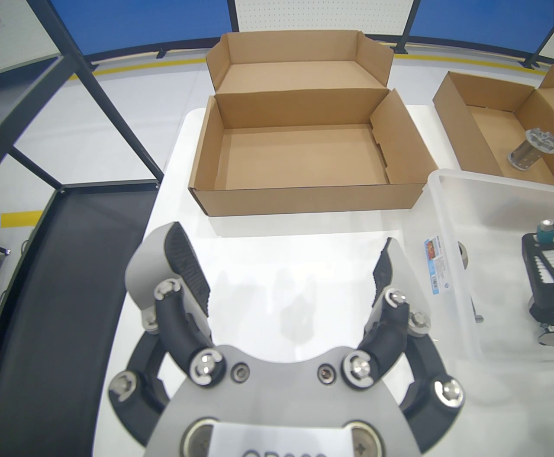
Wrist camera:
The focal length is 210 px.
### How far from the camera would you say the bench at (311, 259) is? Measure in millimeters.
279 mm

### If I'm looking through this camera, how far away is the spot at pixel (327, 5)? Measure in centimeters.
133.9 cm

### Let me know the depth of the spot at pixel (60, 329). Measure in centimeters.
36.0 cm

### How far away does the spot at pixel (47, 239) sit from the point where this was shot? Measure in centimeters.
45.8 cm

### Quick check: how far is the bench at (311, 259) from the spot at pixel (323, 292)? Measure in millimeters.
45 mm

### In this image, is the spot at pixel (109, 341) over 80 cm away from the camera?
no

